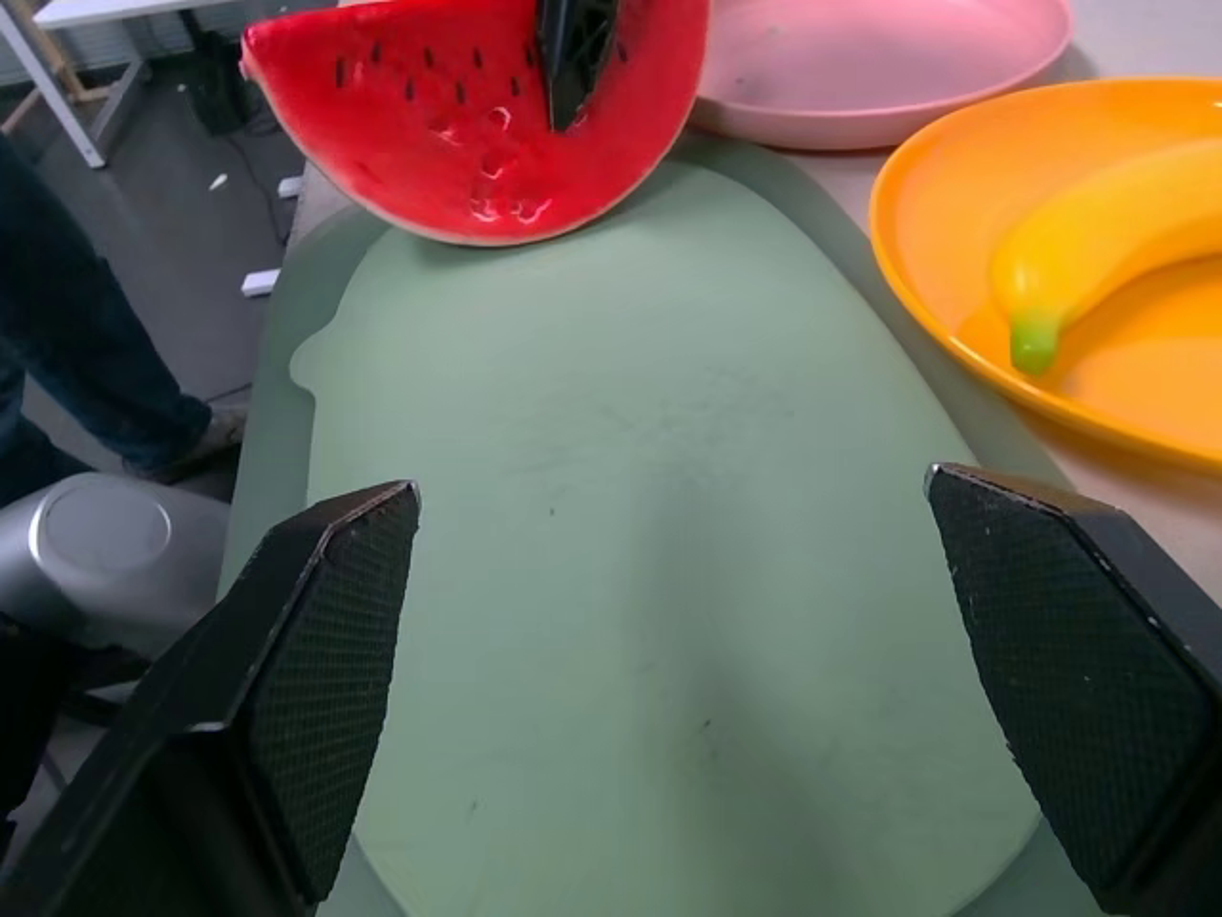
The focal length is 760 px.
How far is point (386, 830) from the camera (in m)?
0.153
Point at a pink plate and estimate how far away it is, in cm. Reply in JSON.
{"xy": [804, 75], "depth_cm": 35.5}
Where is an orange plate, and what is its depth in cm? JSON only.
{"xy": [1135, 381], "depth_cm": 20.5}
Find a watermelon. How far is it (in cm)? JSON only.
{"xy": [413, 100], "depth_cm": 24.7}
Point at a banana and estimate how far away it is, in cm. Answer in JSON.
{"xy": [1142, 214], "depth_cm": 22.1}
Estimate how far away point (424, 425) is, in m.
0.228
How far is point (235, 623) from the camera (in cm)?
6.4
